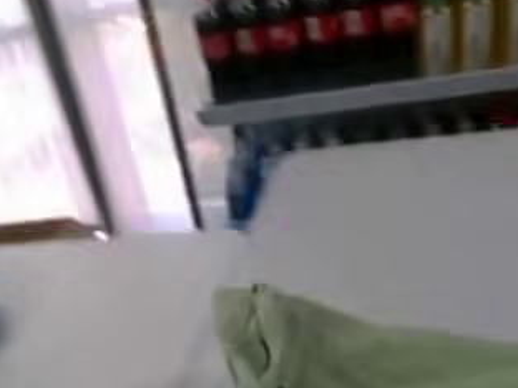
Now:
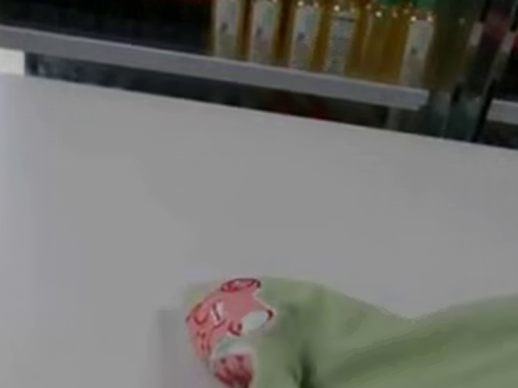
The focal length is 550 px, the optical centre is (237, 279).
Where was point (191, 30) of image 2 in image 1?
[402, 59]
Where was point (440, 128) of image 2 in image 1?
out of view
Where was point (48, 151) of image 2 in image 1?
[402, 218]
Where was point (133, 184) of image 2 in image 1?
[504, 233]
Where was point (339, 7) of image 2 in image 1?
out of view
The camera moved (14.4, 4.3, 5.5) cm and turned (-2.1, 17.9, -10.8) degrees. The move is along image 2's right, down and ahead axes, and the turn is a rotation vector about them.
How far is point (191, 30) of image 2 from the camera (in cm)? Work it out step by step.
In image 1: (402, 59)
Lens distortion: small
Without the rotation = (402, 59) rotated by (2.1, -17.9, 10.8) degrees = (266, 66)
Shift in x = 266 - 191 = 75 px
Pixels from centre = 266 - 237 = 29 px
Depth = (focal length * move right - pixels from centre * move ahead) / shift = (550 * 14.4 - 29 * 5.5) / 75 = (7920 - 159.5) / 75 = 7760.5 / 75 = 103.5 cm
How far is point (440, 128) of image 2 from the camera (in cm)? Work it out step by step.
In image 1: out of view, so can't triangulate
Depth: about 100.8 cm
